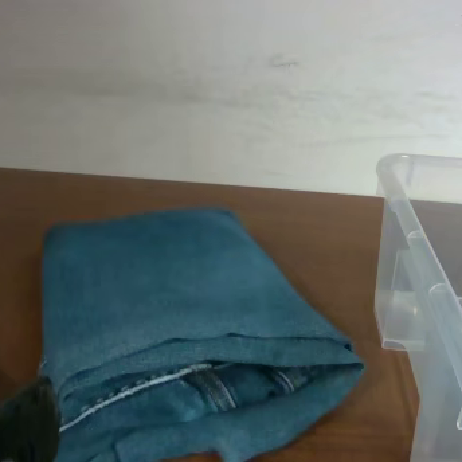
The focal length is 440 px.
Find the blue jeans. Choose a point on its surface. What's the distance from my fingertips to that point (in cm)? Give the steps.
Where the fingertips would meet: at (269, 397), depth ~ 9.5 cm
Blue jeans: at (199, 364), depth ~ 26.4 cm
Forward = object depth - fingertip depth = 26.4 - 9.5 = 16.9 cm
Right of the fingertips ~ -4.4 cm
Down from the fingertips ~ 4.0 cm
Distance = sqrt(forward**2 + right**2 + down**2) = sqrt(16.9**2 + (-4.4)**2 + 4.0**2) = 17.9 cm
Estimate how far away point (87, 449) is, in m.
0.243
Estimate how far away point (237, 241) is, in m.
0.400
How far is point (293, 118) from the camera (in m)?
0.588
